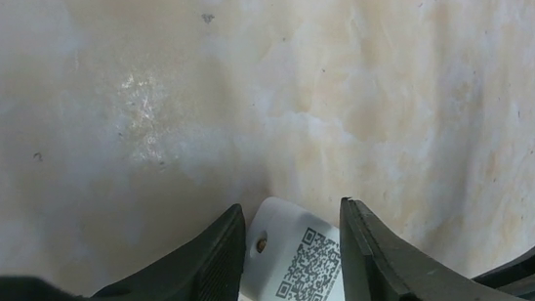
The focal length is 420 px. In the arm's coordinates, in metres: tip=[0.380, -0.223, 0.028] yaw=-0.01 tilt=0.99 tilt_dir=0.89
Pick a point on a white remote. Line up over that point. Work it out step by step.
White remote: at (293, 280)
Going straight down, the gripper lands at: (295, 211)
Offset right in the picture ≈ -0.006 m
Offset up in the picture ≈ -0.023 m
Picture right, in the arm's axes = (cos(yaw), sin(yaw)) = (cos(-0.01), sin(-0.01)) = (1.000, -0.010)
Picture up, in the arm's axes = (-sin(yaw), cos(yaw)) = (0.010, 1.000)
Move = offset right × picture right + offset up × picture up = -0.006 × (1.000, -0.010) + (-0.023) × (0.010, 1.000) = (-0.006, -0.023) m
Target = tip + move = (0.380, -0.223) + (-0.006, -0.023) = (0.374, -0.246) m
Distance to move = √((-0.006)² + (-0.023)²) = 0.024 m
Lined up before moving (within 0.02 m)? 0.024 ≥ 0.02, so no
